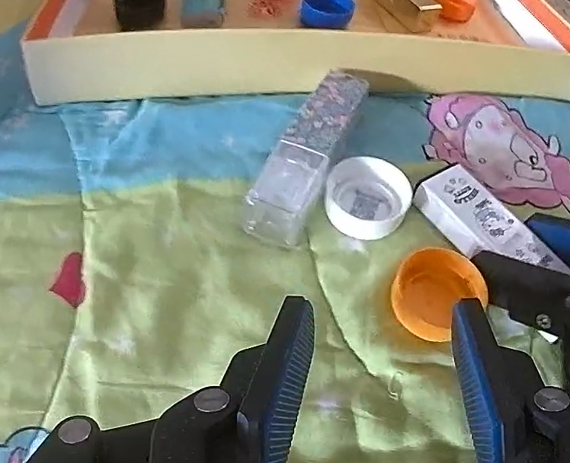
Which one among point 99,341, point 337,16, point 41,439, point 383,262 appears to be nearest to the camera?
point 41,439

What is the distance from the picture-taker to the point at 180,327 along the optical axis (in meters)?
0.138

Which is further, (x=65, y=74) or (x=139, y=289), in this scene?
(x=65, y=74)

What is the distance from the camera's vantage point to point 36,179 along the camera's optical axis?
0.165 m

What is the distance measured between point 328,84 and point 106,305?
0.397ft

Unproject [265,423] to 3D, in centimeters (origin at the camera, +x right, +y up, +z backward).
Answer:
(-0.5, -3.4, -7.9)

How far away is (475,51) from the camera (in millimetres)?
198

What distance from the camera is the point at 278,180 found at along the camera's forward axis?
0.157m

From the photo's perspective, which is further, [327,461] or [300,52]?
[300,52]

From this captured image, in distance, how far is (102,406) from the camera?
12.1 cm

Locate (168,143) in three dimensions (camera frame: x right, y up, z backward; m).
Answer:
(-0.047, 0.033, -0.180)

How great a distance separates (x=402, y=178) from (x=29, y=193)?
0.465 ft

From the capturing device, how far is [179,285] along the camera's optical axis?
0.480ft

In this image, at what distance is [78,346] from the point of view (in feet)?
0.427

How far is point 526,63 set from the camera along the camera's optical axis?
20.8 cm

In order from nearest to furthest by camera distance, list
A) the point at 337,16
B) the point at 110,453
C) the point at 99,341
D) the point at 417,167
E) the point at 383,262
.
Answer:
1. the point at 110,453
2. the point at 99,341
3. the point at 383,262
4. the point at 417,167
5. the point at 337,16

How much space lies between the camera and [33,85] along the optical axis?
0.588ft

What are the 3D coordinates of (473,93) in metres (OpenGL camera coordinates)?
(0.096, 0.071, -0.222)

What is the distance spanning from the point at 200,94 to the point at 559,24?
22.4 cm

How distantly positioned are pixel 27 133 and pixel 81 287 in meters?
0.083

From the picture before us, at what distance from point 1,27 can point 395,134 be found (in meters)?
0.237

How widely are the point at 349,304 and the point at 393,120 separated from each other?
9.6 centimetres

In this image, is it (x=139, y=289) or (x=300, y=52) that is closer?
(x=139, y=289)
